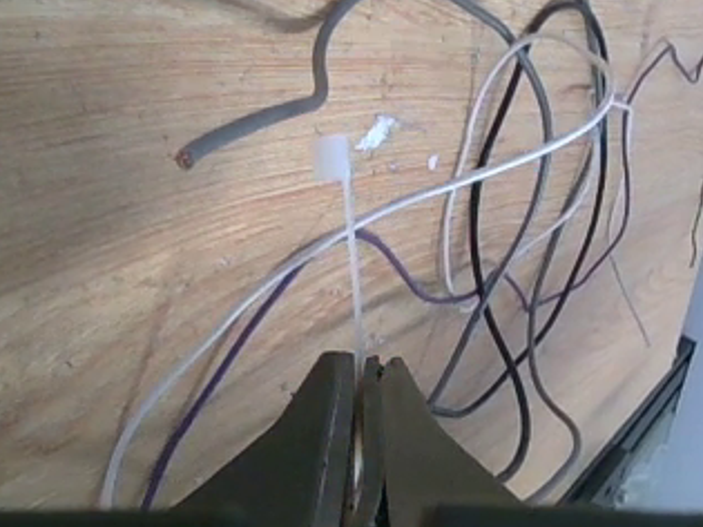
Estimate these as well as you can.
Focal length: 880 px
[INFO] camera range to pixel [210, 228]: 176 mm
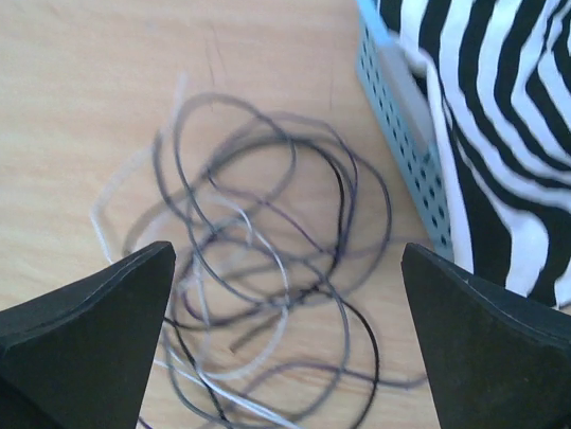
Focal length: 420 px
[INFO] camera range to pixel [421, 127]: 240 mm
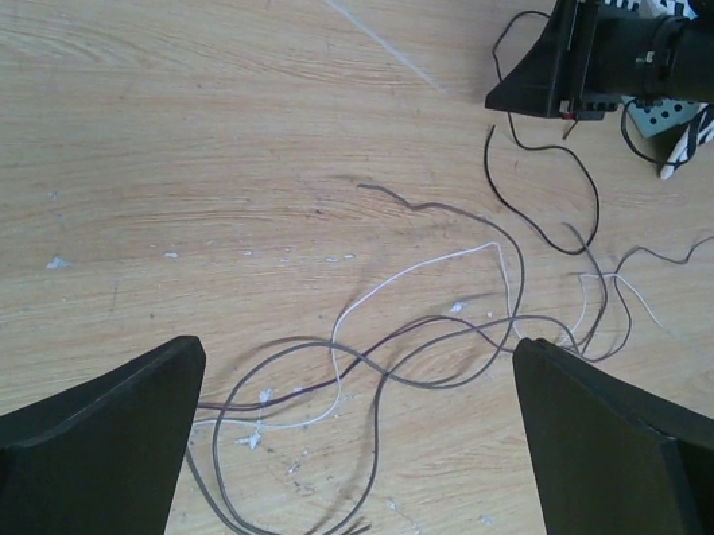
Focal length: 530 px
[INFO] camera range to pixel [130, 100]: 362 mm
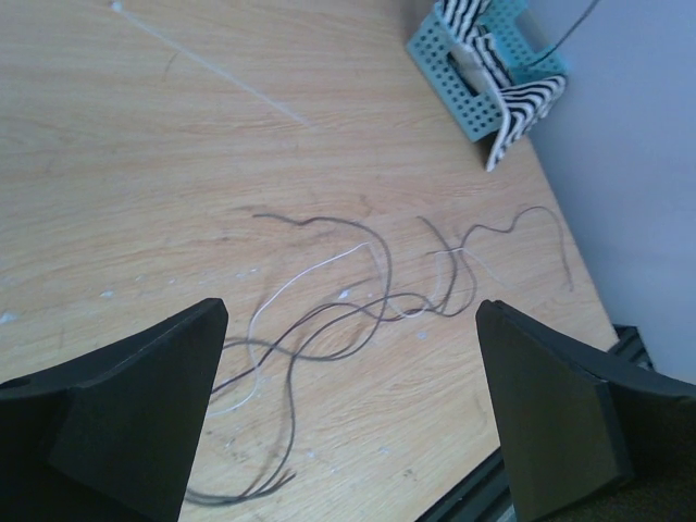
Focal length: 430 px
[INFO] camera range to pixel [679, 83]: 666 mm
